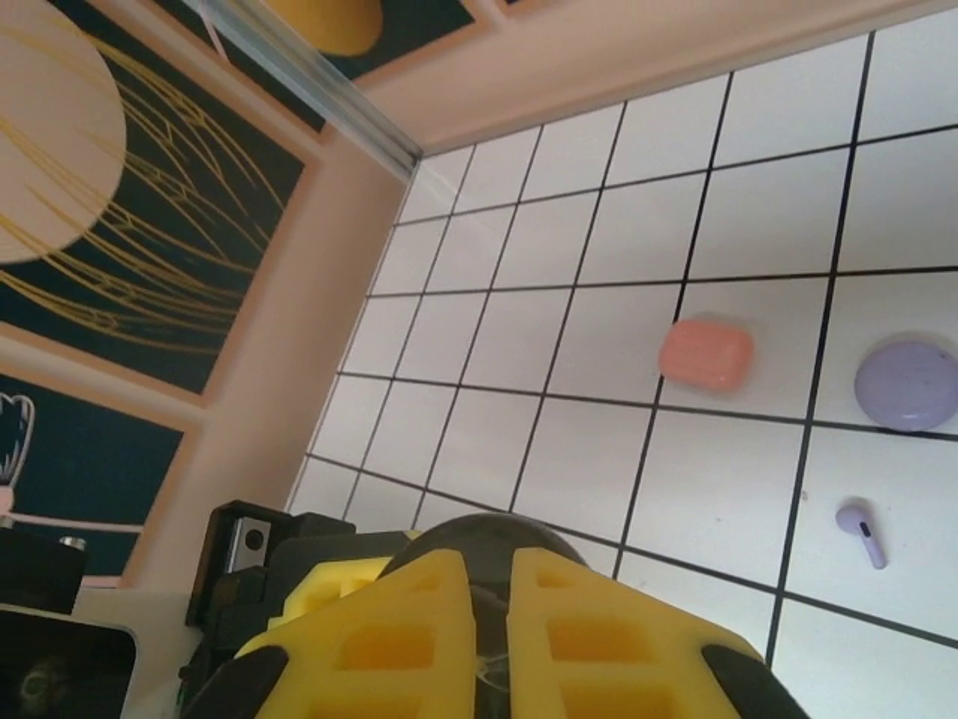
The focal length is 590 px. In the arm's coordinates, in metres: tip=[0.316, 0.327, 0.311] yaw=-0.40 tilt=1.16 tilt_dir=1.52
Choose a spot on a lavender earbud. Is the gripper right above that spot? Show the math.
Lavender earbud: pixel (861, 531)
Going straight down, the gripper lands at: (866, 687)
Error right in the picture ≈ 0.023 m
Error up in the picture ≈ 0.069 m
Picture right, in the arm's axes = (cos(yaw), sin(yaw)) = (cos(-0.40), sin(-0.40)) = (0.921, -0.389)
Picture up, in the arm's axes = (-sin(yaw), cos(yaw)) = (0.389, 0.921)
Move = error right × picture right + error up × picture up = 0.023 × (0.921, -0.389) + 0.069 × (0.389, 0.921) = (0.048, 0.055) m
Target = tip + move = (0.316, 0.327) + (0.048, 0.055) = (0.364, 0.382) m
Length of the move = √(0.048² + 0.055²) = 0.073 m
Lined up (within 0.02 m)? 0.073 ≥ 0.02, so no
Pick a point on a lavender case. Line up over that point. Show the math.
Lavender case: pixel (906, 384)
Going straight down, the gripper lands at: (866, 687)
Error right in the picture ≈ 0.068 m
Error up in the picture ≈ 0.136 m
Picture right, in the arm's axes = (cos(yaw), sin(yaw)) = (cos(-0.40), sin(-0.40)) = (0.921, -0.389)
Picture up, in the arm's axes = (-sin(yaw), cos(yaw)) = (0.389, 0.921)
Move = error right × picture right + error up × picture up = 0.068 × (0.921, -0.389) + 0.136 × (0.389, 0.921) = (0.116, 0.099) m
Target = tip + move = (0.316, 0.327) + (0.116, 0.099) = (0.432, 0.426) m
Length of the move = √(0.116² + 0.099²) = 0.153 m
Lined up to begin with (within 0.02 m)? 0.153 ≥ 0.02, so no
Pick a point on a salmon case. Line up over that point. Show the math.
Salmon case: pixel (704, 355)
Going straight down, the gripper lands at: (866, 687)
Error right in the picture ≈ -0.029 m
Error up in the picture ≈ 0.195 m
Picture right, in the arm's axes = (cos(yaw), sin(yaw)) = (cos(-0.40), sin(-0.40)) = (0.921, -0.389)
Picture up, in the arm's axes = (-sin(yaw), cos(yaw)) = (0.389, 0.921)
Move = error right × picture right + error up × picture up = -0.029 × (0.921, -0.389) + 0.195 × (0.389, 0.921) = (0.049, 0.191) m
Target = tip + move = (0.316, 0.327) + (0.049, 0.191) = (0.365, 0.518) m
Length of the move = √(0.049² + 0.191²) = 0.197 m
Lined up to begin with (within 0.02 m)? 0.197 ≥ 0.02, so no
